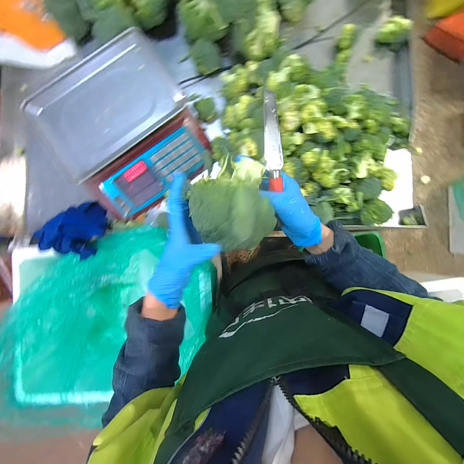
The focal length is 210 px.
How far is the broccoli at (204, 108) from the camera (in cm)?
58.2
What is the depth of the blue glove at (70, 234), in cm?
54.3
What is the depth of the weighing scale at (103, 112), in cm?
53.5
